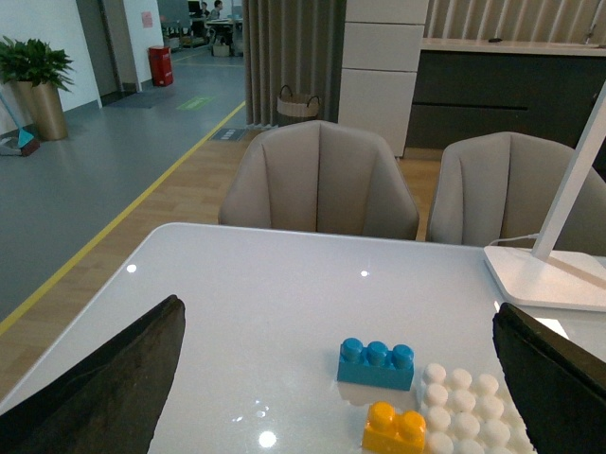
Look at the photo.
Which object, the point at column 396, row 357 or the point at column 401, row 203, has more distance to the camera? -> the point at column 401, row 203
Is the camera closer to the point at column 92, row 421 than to the point at column 233, row 285? Write 1 for yes and 0 for no. -> 1
Determine the distance from the point at column 92, row 421 to the point at column 396, row 357. -> about 44.9 centimeters
Compute the norm of the vector from the point at column 249, row 159 to the point at column 567, row 327. -> about 71.5 centimeters
What's the range from the camera to the point at column 293, row 413? -> about 46.7 centimeters
What's the camera depth reading for the point at column 249, row 159? -> about 90.4 centimeters
